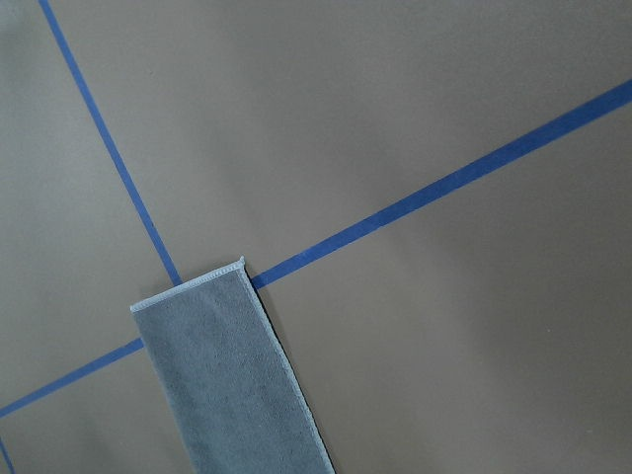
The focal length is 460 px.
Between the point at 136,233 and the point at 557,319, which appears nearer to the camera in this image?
the point at 557,319

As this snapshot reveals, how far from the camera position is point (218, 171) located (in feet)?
1.15

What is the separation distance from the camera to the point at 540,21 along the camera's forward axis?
0.24 metres

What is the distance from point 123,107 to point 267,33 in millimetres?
149

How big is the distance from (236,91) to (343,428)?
0.26 metres

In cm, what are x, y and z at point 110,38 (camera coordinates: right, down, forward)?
(-17.1, -16.4, 37.7)

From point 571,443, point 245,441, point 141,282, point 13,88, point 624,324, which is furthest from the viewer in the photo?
point 13,88

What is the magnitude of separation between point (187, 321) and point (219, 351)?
0.04 meters

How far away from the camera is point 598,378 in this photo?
0.850ft

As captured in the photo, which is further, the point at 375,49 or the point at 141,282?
the point at 141,282

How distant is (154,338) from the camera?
0.41 m

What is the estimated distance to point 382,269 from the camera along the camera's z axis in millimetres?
305

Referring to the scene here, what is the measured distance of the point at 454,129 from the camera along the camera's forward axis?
0.889ft

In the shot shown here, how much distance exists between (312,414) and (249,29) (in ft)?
0.94

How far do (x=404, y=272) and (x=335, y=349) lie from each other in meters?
0.08

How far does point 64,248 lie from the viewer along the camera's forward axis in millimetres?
448

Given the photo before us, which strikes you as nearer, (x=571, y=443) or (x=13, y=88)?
(x=571, y=443)

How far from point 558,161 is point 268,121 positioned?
7.40 inches

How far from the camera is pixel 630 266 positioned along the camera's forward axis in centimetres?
24.3

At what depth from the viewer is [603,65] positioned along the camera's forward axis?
0.23 metres

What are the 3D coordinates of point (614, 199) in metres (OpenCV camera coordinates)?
(0.159, -0.019, 0.241)

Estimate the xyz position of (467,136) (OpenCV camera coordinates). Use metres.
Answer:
(0.089, -0.058, 0.268)

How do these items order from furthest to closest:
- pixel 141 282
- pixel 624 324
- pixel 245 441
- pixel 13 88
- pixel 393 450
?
1. pixel 13 88
2. pixel 141 282
3. pixel 245 441
4. pixel 393 450
5. pixel 624 324
